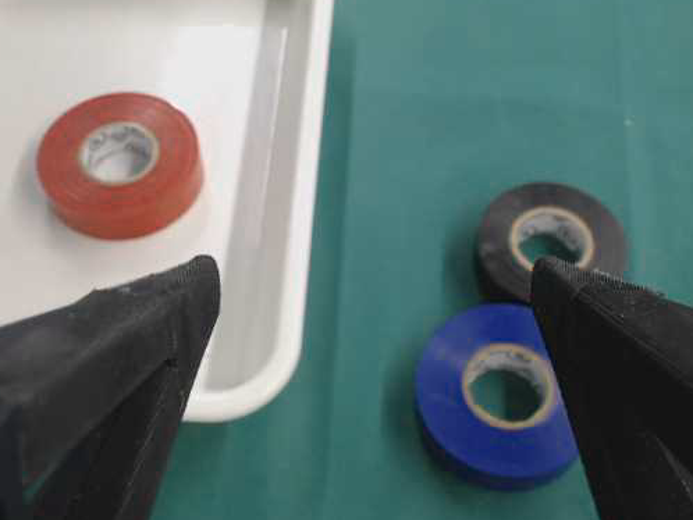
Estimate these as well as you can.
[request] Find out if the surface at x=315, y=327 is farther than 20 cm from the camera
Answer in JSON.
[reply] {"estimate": true}
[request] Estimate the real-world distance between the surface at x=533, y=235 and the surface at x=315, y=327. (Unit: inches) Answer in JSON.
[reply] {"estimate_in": 4.3}
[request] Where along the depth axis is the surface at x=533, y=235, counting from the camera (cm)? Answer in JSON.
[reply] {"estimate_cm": 41.0}
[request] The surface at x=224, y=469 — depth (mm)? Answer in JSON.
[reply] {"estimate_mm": 359}
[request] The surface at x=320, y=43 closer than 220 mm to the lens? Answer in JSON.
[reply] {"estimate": false}
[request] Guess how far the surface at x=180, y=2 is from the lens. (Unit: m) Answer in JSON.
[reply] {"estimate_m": 0.496}
